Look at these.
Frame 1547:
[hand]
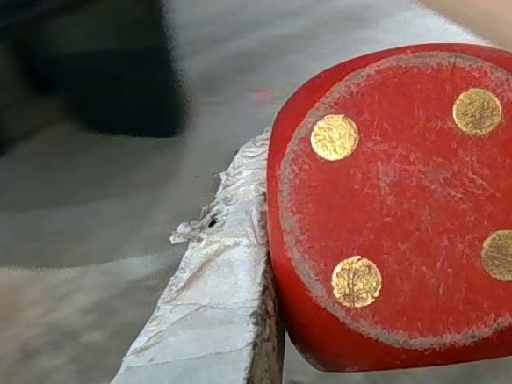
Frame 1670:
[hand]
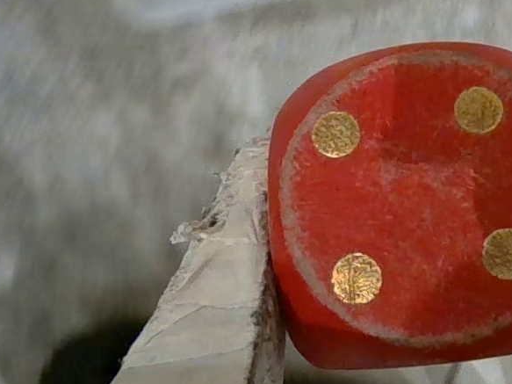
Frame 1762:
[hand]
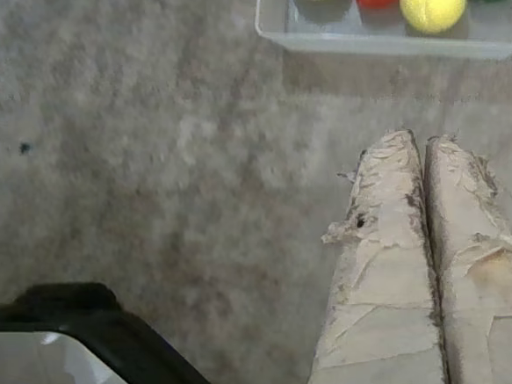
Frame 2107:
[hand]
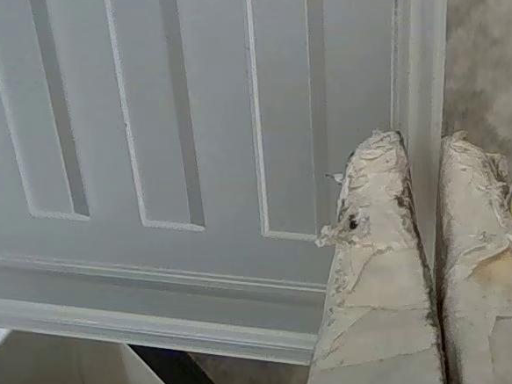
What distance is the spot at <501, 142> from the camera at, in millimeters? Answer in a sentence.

The spot at <501, 142> has a depth from the camera of 629 millimeters.

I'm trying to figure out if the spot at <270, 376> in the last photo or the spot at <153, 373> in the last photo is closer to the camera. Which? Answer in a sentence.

When the spot at <270, 376> in the last photo and the spot at <153, 373> in the last photo are compared by distance to the camera, the closer is the spot at <153, 373> in the last photo.

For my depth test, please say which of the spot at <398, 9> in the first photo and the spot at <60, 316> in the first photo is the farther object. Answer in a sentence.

Of the pair the spot at <398, 9> in the first photo and the spot at <60, 316> in the first photo, the one farther out is the spot at <398, 9> in the first photo.

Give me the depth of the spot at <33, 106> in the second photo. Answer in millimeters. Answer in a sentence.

From where the picture was taken, the spot at <33, 106> in the second photo is about 451 millimeters away.

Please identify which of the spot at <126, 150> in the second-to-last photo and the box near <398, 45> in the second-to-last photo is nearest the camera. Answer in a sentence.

Of the spot at <126, 150> in the second-to-last photo and the box near <398, 45> in the second-to-last photo, the camera is closer to the box near <398, 45> in the second-to-last photo.

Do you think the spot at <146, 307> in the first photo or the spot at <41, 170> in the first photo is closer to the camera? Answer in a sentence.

Comparing the spot at <146, 307> in the first photo with the spot at <41, 170> in the first photo, the nearer to the camera is the spot at <146, 307> in the first photo.

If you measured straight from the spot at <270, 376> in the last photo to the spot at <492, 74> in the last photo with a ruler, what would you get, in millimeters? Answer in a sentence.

The 3D distance between the spot at <270, 376> in the last photo and the spot at <492, 74> in the last photo comes to 445 millimeters.

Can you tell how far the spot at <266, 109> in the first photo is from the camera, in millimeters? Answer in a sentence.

The depth of the spot at <266, 109> in the first photo is 1211 millimeters.

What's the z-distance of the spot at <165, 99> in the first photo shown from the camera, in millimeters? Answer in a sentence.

The estimated depth of the spot at <165, 99> in the first photo shown from the camera is 1131 millimeters.

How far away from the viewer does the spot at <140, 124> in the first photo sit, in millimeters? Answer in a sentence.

As far as I can tell, the spot at <140, 124> in the first photo is 1198 millimeters from the camera.

